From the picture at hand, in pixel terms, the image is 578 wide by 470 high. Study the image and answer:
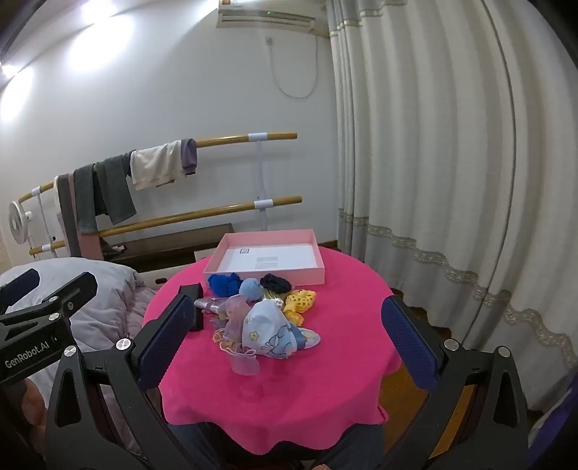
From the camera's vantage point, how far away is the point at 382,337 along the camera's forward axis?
35.1 cm

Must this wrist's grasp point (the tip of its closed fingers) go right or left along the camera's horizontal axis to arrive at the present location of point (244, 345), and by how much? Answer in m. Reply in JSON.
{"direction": "left", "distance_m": 0.066}

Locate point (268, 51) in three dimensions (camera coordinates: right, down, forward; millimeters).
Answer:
(-149, -1467, 1347)

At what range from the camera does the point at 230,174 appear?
66.73 inches

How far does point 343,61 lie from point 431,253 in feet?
4.780

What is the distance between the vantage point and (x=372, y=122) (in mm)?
1250

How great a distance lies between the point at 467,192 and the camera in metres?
0.775

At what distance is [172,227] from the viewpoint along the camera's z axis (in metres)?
1.672

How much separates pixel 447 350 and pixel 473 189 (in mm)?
1067

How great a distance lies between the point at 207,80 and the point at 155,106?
43.4 cm

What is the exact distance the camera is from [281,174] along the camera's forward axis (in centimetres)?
183.9

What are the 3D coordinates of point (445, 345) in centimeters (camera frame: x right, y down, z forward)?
(6.4, 4.5, 6.4)

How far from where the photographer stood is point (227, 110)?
4.807 ft

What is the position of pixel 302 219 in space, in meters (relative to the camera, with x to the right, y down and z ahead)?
(0.144, -0.137, 2.088)

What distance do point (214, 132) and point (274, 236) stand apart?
121.1cm

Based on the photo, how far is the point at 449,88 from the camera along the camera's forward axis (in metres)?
0.711

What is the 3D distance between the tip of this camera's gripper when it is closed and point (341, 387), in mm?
252

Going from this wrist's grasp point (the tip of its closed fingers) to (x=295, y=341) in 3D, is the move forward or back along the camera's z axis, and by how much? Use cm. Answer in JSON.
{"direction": "forward", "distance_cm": 20.0}

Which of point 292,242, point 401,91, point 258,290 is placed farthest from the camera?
point 401,91

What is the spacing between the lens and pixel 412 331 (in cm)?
8.1

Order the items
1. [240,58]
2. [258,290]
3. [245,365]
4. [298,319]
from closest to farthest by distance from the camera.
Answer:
1. [245,365]
2. [298,319]
3. [258,290]
4. [240,58]

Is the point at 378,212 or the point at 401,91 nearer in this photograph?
the point at 401,91

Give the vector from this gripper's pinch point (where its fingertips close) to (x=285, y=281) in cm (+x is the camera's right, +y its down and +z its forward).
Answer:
(-0.4, 6.7, 35.1)

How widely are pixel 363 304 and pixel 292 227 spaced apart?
1.665 meters

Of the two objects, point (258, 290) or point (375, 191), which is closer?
point (258, 290)

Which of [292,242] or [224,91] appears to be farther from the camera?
[224,91]

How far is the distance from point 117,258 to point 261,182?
4.120 feet
